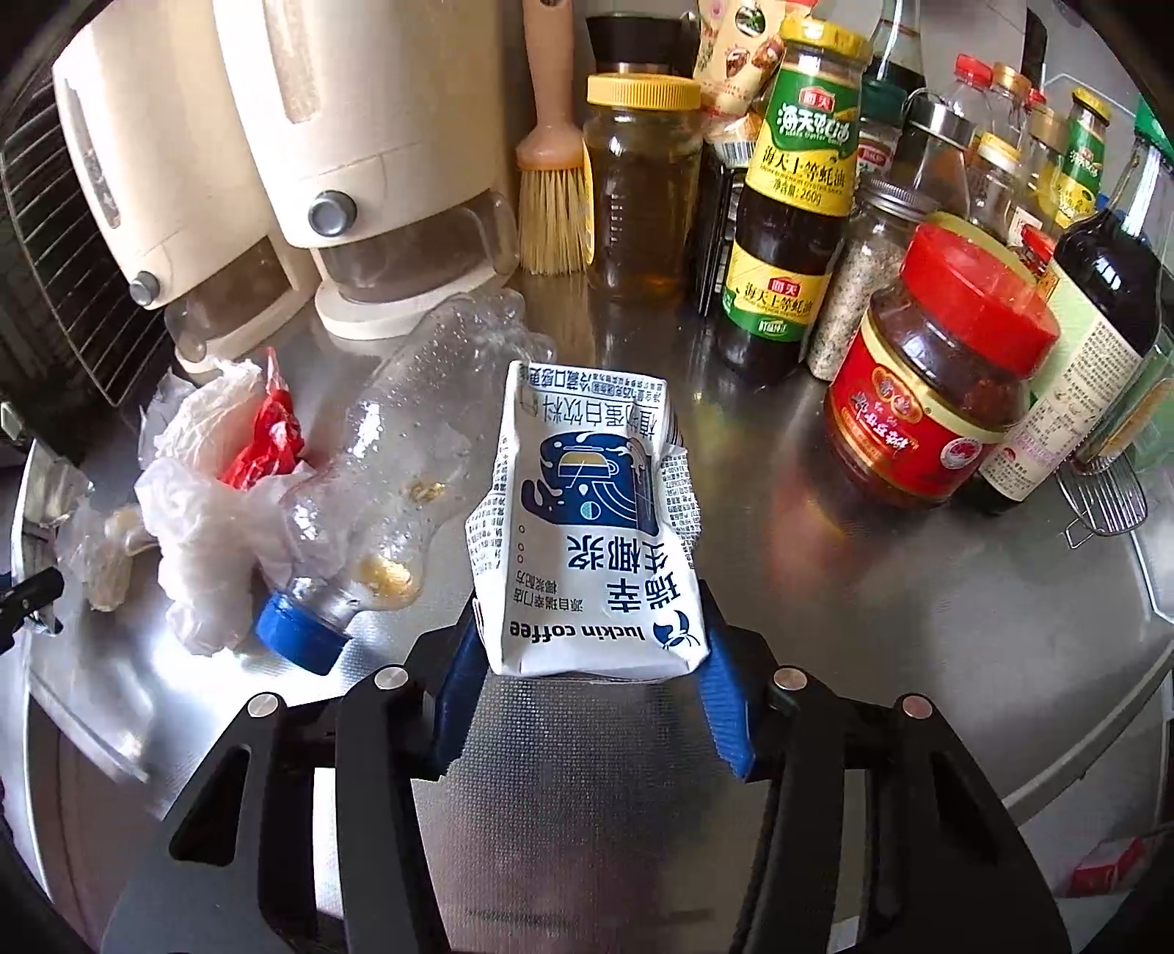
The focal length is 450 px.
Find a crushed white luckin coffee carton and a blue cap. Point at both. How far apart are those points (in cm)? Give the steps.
Crushed white luckin coffee carton: at (587, 529), depth ≈ 10.5 cm
Blue cap: at (301, 635), depth ≈ 11.2 cm
Gap across the image ≈ 9.4 cm
Depth gap = 11.2 - 10.5 = 0.7 cm
Distance = √(gap across the image² + depth gap²) = √(9.4² + 0.7²) = 9.4 cm
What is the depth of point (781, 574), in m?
0.164
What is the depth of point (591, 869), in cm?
10.6
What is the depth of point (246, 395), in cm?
19.3
